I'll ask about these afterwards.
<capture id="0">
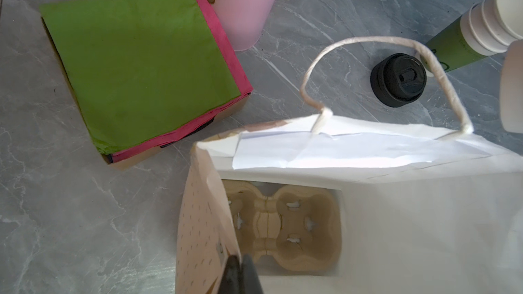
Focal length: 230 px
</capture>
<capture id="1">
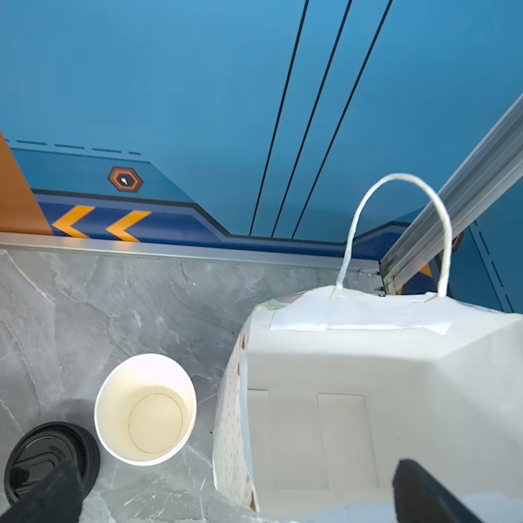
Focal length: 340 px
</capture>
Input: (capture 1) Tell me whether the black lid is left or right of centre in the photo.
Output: Left.
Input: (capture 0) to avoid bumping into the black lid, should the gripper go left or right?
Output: Left.
